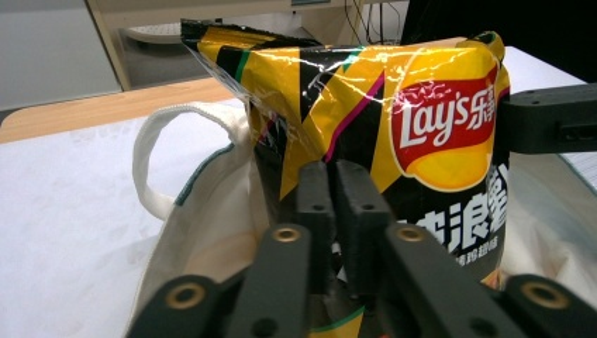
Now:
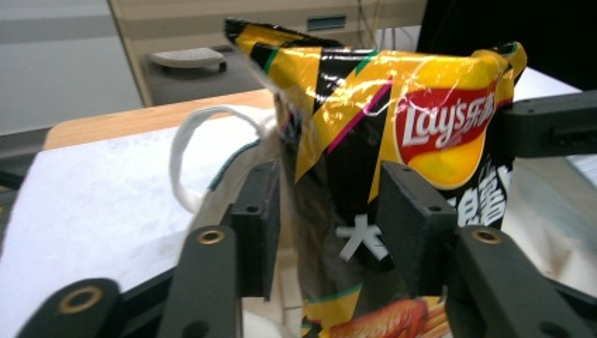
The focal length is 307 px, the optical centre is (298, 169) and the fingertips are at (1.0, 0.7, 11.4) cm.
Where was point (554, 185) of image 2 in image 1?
[547, 183]
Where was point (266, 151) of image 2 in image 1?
[241, 156]
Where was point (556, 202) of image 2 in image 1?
[551, 202]
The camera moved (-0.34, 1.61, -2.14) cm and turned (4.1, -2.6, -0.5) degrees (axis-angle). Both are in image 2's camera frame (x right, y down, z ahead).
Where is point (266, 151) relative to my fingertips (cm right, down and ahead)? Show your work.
Match in image 1: (241, 156)
Lens distortion: small
With the camera's turn undone = (241, 156) rotated by (-4.1, 2.6, 0.5) degrees = (255, 178)
Shift in y = 178 - 151 = 27 px
Pixels from centre = 178 - 169 = 9 px
Depth = (focal length * move down - pixels from centre * move ahead) / shift = (307 * 1.61 - 9 * (-2.14)) / 27 = (494.27 - (-19.26)) / 27 = 513.53 / 27 = 19.0 cm
Right of the camera = (x - centre x) * depth / focal length = (266 - 298) * 19.0 / 307 = -2.0 cm
Down from the camera = (y - centre y) * depth / focal length = (151 - 169) * 19.0 / 307 = -1.1 cm
From the fingertips = (right, down, depth) - fingertips = (-2.0, -1.1, 19.0) - (1.0, 0.7, 11.4) = (-3.0, -1.8, 7.6) cm
Is that point where the fingertips would close? no
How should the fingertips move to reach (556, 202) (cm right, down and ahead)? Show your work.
Match in image 1: (551, 202)
Lens distortion: small
With the camera's turn undone = (551, 202) rotated by (-4.1, 2.6, 0.5) degrees = (578, 229)
Shift in y = 229 - 202 = 27 px
Pixels from centre = 229 - 169 = 60 px
Depth = (focal length * move down - pixels from centre * move ahead) / shift = (307 * 1.61 - 60 * (-2.14)) / 27 = (494.27 - (-128.4)) / 27 = 622.67 / 27 = 23.1 cm
Right of the camera ~ 19.7 cm
Down from the camera ~ 2.5 cm
From the fingertips = (right, down, depth) - fingertips = (19.7, 2.5, 23.1) - (1.0, 0.7, 11.4) = (18.7, 1.8, 11.7) cm
Is that point where the fingertips would close? no
